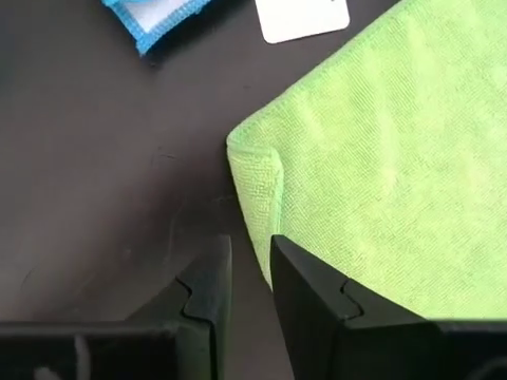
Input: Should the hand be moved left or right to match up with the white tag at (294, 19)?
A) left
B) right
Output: B) right
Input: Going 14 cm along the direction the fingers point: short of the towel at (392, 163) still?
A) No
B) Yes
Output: A) No
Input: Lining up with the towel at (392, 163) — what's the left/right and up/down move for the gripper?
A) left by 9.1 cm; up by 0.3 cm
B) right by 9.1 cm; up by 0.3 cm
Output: B) right by 9.1 cm; up by 0.3 cm
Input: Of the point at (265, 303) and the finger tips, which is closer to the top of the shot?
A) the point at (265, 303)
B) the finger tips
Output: B) the finger tips
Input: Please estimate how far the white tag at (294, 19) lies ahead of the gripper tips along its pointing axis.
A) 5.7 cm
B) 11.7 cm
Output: B) 11.7 cm
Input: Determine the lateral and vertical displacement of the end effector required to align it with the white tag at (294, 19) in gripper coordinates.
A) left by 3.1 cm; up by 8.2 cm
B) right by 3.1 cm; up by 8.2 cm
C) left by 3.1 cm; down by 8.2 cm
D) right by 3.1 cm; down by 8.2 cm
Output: B) right by 3.1 cm; up by 8.2 cm
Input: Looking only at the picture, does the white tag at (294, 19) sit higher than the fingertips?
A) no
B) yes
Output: B) yes
